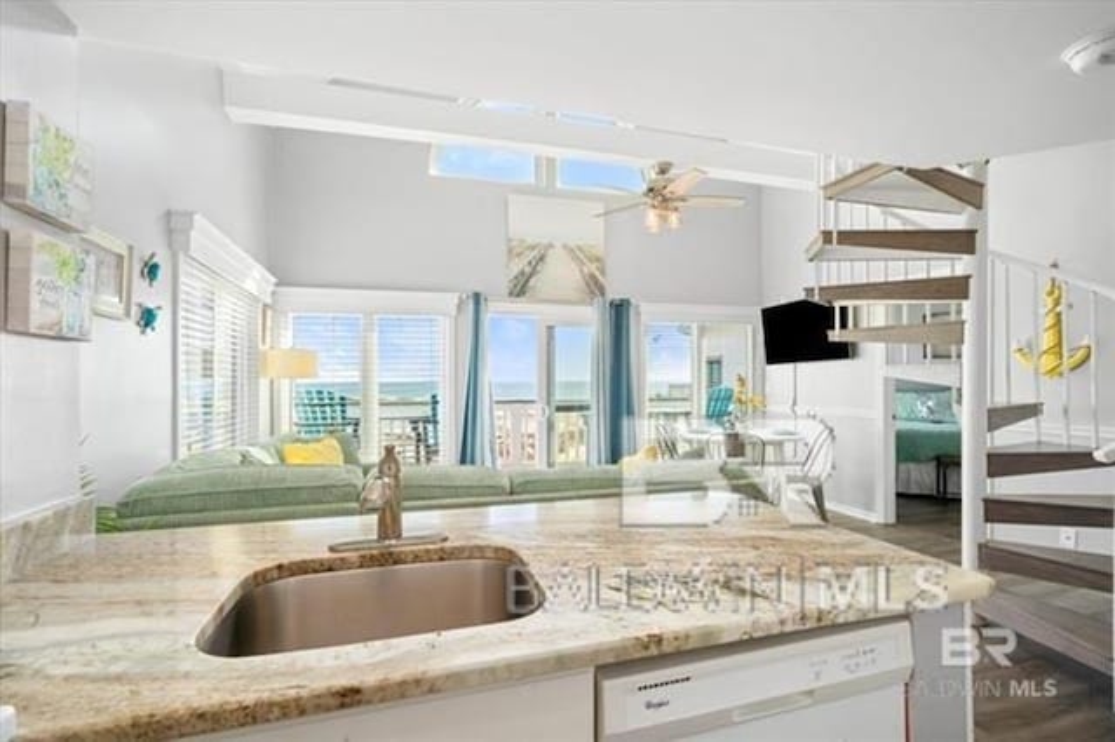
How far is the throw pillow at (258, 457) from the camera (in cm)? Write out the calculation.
Edge pixels: (240, 455), (277, 456)
True size ≈ 23.2 cm
Apparent size = √((277 - 240)² + (456 - 455)²) = 37 px
Focal length ≈ 610 px
Depth = focal length × true size / apparent size = 610 × 23.2 / 37 = 382.5 cm
